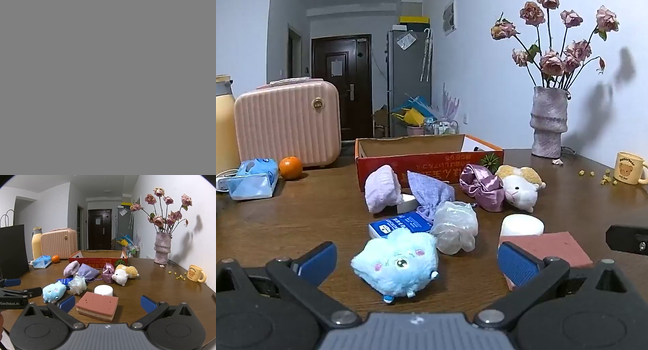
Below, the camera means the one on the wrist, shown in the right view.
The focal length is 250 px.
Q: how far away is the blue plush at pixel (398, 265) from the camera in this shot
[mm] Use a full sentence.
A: The camera's distance to the blue plush at pixel (398, 265) comes out to 237 millimetres.
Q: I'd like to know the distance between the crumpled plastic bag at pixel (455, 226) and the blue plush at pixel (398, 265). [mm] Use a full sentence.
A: The distance from the crumpled plastic bag at pixel (455, 226) to the blue plush at pixel (398, 265) is 84 millimetres.
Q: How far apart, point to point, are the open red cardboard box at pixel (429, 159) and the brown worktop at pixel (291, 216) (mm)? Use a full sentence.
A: Measured in 3D, the distance from the open red cardboard box at pixel (429, 159) to the brown worktop at pixel (291, 216) is 293 millimetres.
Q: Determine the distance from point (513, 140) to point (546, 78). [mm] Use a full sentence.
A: The direct distance between point (513, 140) and point (546, 78) works out to 747 millimetres.
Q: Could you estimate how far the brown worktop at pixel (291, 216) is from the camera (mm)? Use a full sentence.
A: The distance between the lens and the brown worktop at pixel (291, 216) is 390 millimetres.
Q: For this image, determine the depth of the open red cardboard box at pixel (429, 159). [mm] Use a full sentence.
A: From the viewpoint of this photo, the open red cardboard box at pixel (429, 159) is 519 millimetres away.
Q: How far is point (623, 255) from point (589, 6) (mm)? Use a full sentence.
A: The distance from point (623, 255) to point (589, 6) is 948 millimetres.
